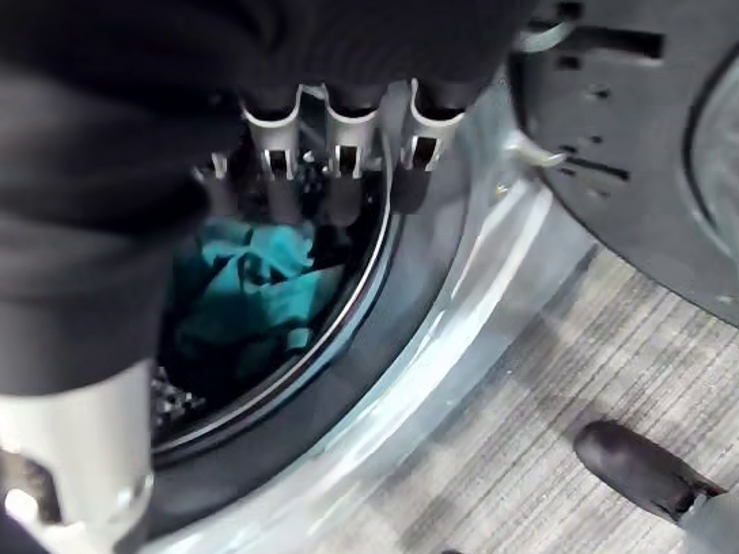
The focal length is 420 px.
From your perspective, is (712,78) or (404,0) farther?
(712,78)

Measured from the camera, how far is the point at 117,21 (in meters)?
0.045

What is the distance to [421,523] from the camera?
615mm

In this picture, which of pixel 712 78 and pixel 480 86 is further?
pixel 712 78

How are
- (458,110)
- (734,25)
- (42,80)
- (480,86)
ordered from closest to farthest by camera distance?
(42,80)
(480,86)
(458,110)
(734,25)

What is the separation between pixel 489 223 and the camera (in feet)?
0.898

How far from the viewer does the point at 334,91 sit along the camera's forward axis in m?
0.127

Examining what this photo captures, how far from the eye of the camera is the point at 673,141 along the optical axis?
198 millimetres

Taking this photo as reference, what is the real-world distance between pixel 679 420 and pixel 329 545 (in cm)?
52.4

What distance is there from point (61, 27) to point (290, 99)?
98 mm

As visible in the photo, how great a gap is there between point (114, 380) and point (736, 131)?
0.758 ft

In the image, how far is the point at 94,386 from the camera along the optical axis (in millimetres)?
62

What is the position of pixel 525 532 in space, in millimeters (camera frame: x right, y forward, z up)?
(207, 569, -344)

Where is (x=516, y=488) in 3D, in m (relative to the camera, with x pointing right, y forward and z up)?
(0.200, 0.583, -0.289)

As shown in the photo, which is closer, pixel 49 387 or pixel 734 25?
pixel 49 387

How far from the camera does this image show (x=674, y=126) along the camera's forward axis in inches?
7.67

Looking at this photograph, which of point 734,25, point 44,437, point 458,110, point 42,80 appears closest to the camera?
point 42,80

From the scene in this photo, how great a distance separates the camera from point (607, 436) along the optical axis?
0.538 m

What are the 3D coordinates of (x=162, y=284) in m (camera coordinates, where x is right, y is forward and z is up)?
(-0.032, 0.063, -0.001)

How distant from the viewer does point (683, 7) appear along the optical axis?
0.169m

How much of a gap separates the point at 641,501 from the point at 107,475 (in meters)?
0.625

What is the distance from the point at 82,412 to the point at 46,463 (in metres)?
0.013

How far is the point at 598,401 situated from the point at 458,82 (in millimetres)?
594
